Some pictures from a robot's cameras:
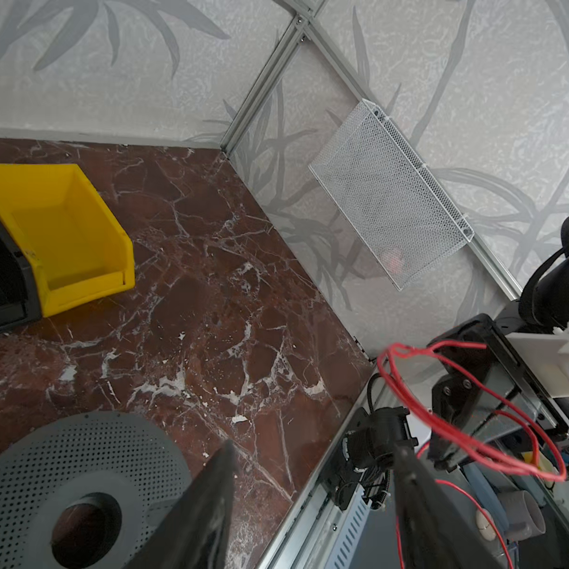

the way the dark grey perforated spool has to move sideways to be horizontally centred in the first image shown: right.
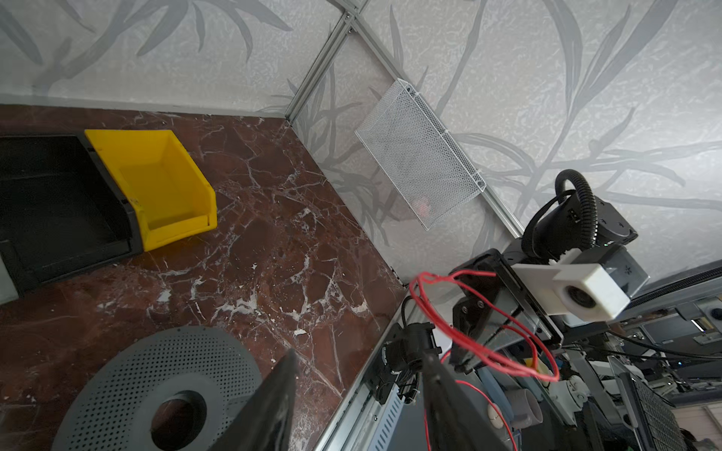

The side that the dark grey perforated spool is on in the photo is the left.
